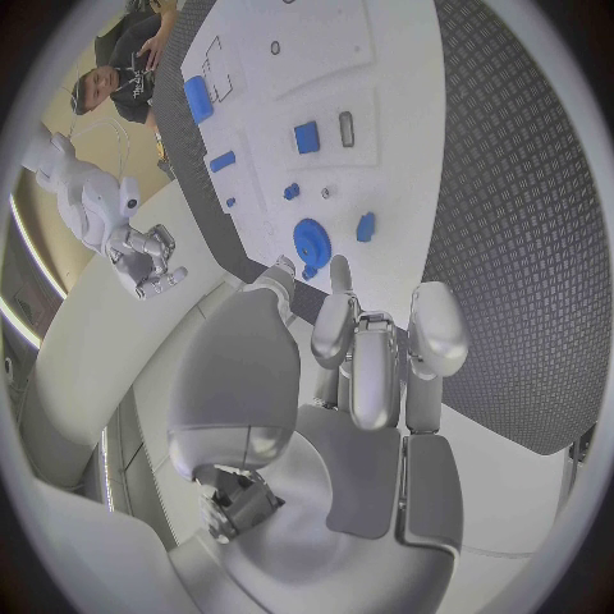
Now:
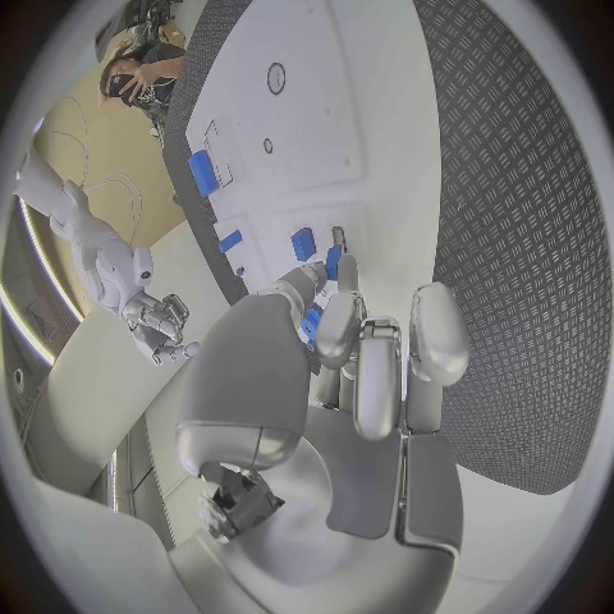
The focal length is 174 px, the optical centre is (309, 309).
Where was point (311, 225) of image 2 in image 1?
[316, 118]
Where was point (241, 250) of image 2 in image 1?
[233, 173]
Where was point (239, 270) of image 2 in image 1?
[230, 201]
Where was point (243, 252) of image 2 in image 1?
[235, 177]
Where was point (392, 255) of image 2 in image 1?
[402, 138]
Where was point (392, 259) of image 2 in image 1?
[402, 142]
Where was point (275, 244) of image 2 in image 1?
[273, 155]
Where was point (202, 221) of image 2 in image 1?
[191, 165]
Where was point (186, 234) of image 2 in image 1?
[171, 196]
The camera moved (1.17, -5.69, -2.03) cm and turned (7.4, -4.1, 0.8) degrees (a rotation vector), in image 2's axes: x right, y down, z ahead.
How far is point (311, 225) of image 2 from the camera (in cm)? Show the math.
Same point in image 1: (316, 118)
Lens distortion: too large to triangulate
Depth ≈ 15.6 cm
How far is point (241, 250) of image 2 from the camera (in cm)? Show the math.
Same point in image 1: (233, 173)
Lens distortion: too large to triangulate
Depth ≈ 28.3 cm
